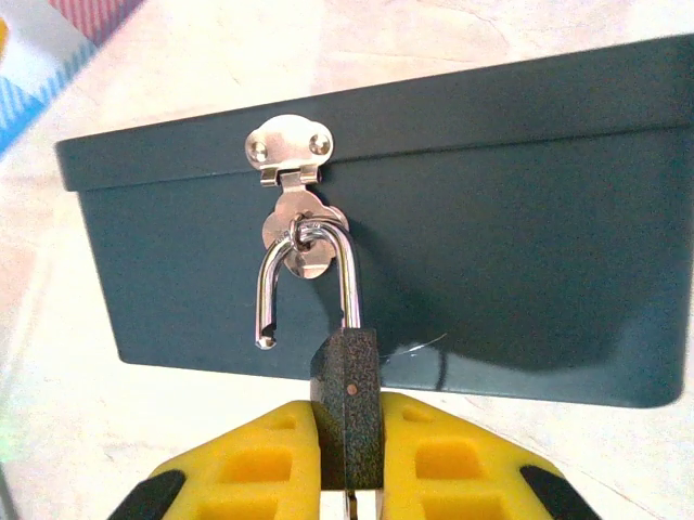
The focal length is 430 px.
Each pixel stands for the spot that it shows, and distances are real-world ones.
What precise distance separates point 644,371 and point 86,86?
1.599 feet

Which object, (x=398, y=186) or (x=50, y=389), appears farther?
(x=50, y=389)

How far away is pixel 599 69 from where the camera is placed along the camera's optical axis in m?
0.087

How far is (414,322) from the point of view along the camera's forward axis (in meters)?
0.112

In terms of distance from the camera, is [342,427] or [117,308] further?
[117,308]

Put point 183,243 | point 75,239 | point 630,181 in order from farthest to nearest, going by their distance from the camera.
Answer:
point 75,239 > point 183,243 > point 630,181

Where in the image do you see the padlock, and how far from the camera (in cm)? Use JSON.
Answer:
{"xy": [347, 391], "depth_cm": 7.7}

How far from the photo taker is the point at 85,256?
32.7cm

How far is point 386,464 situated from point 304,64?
30.5 cm

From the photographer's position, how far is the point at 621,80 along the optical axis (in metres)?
0.086

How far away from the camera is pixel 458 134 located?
97mm

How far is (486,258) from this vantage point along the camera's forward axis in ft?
0.336

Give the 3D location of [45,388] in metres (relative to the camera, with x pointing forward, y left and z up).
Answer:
(0.295, 0.207, -0.089)

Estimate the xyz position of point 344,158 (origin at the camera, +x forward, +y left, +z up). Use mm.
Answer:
(105, -1, 25)

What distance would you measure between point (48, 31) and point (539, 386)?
54.9cm

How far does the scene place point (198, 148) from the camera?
116 mm

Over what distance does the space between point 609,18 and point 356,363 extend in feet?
0.868

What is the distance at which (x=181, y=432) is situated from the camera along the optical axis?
0.802 ft
